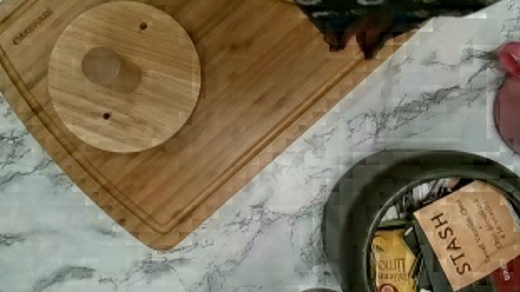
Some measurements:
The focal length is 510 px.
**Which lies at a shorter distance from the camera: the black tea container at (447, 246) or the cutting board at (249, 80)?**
the black tea container

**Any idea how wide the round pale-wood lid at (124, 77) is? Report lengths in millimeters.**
about 140 millimeters

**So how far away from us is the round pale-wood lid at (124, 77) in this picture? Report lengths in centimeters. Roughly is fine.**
about 43 centimeters

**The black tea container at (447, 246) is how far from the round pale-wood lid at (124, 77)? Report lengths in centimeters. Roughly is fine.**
about 29 centimeters

